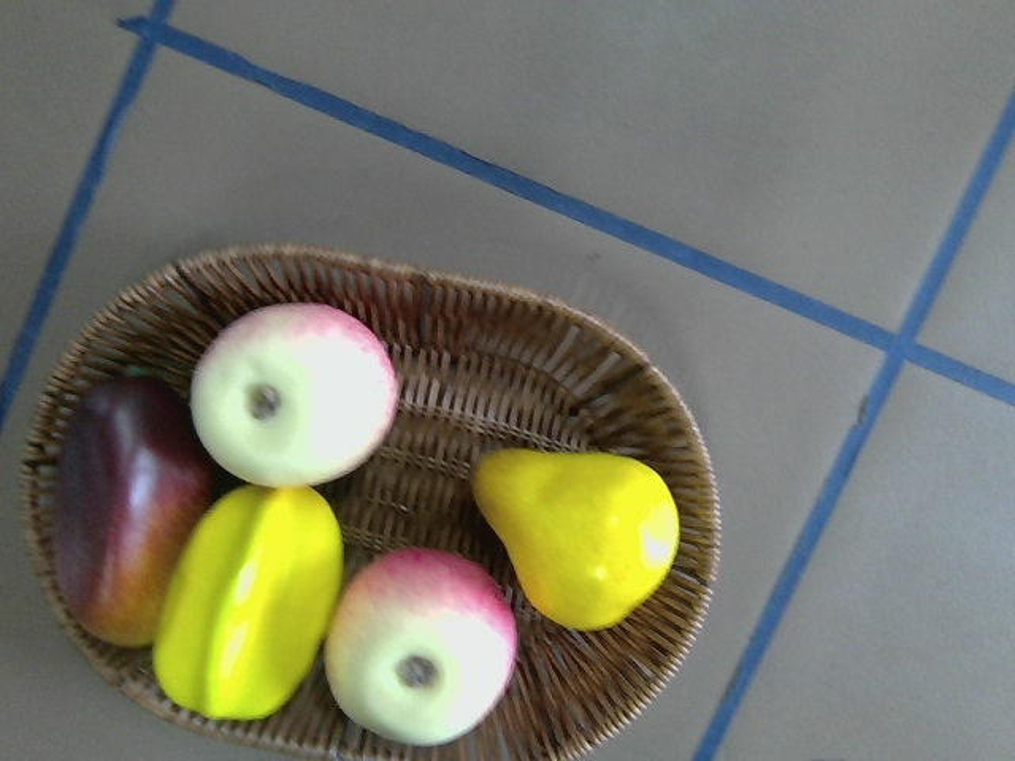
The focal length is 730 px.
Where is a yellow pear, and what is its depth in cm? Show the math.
Location: (587, 522)
Endpoints: (548, 453), (634, 609)
Apparent size = √((634 - 548)² + (609 - 453)²) = 178 px
Actual size ≈ 6.9 cm
Depth = focal length × actual size / apparent size = 730 × 6.9 / 178 = 28.3 cm
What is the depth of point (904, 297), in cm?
36.0
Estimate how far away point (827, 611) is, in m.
0.375
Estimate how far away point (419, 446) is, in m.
0.341
